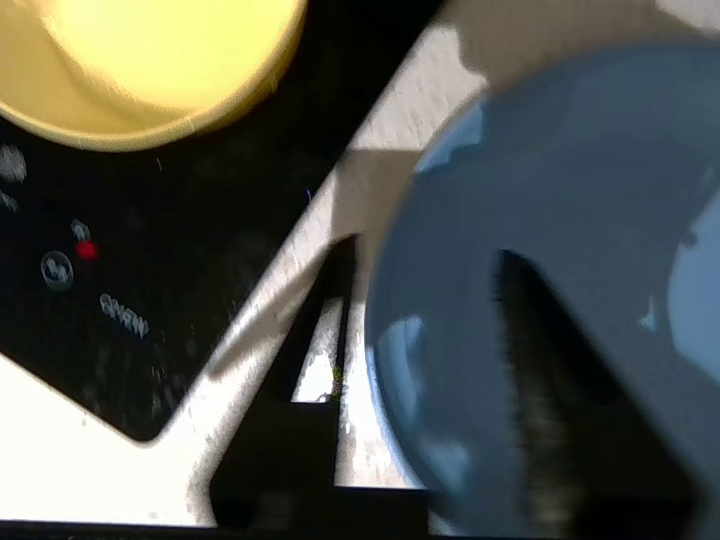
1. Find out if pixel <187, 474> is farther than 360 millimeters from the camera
nope
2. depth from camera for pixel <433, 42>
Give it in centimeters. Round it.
20
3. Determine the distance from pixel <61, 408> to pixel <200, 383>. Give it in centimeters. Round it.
6
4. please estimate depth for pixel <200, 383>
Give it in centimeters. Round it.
21
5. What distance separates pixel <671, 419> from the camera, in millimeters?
198
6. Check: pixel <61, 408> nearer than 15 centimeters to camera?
nope
